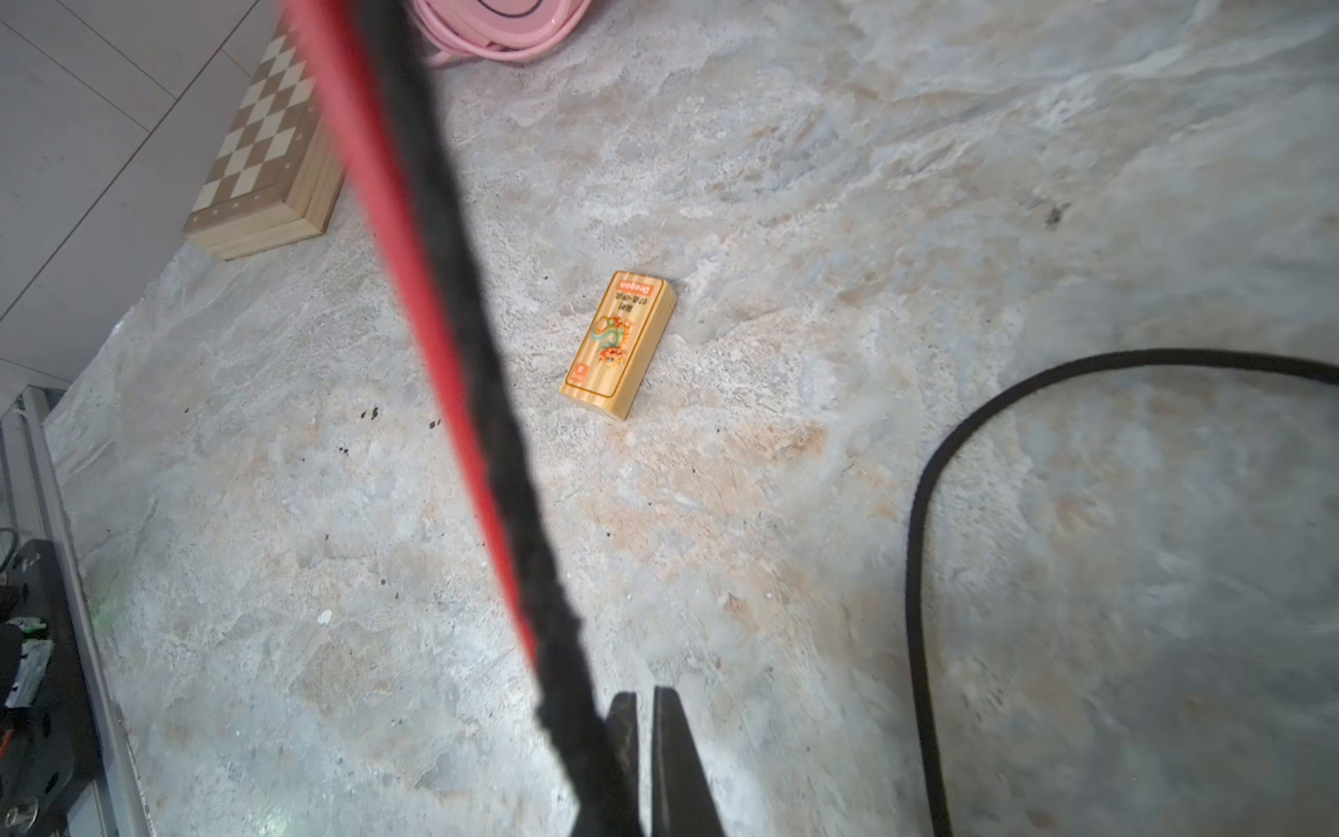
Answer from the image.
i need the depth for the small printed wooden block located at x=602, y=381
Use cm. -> I'd say 20.0 cm.
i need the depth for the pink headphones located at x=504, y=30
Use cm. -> I'd say 30.1 cm.
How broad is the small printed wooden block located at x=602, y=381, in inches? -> I'd estimate 1.2 in.
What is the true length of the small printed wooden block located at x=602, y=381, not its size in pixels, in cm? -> It's about 6.0 cm long.
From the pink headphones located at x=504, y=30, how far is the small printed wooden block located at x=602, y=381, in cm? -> It comes to 25.6 cm.
